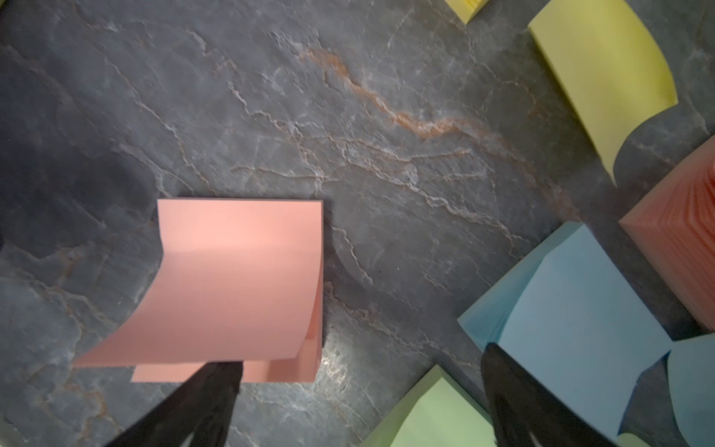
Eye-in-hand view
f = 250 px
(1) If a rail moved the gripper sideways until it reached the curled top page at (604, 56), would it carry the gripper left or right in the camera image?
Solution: right
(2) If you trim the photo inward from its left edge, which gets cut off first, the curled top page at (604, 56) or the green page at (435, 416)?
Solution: the green page
